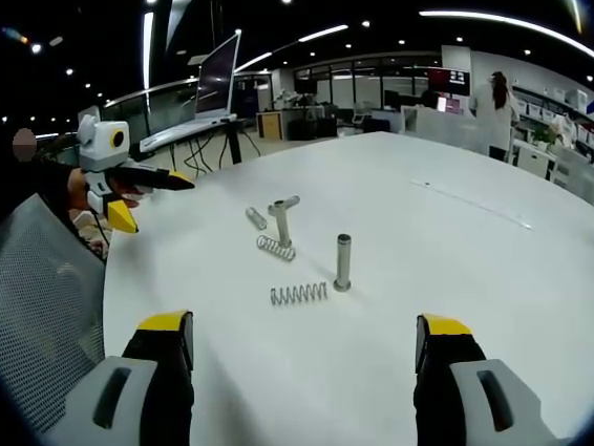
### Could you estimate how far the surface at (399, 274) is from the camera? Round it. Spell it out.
Eight inches

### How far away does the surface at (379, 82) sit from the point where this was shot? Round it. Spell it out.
One hundred eighty-seven inches

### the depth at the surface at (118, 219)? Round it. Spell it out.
Seven inches

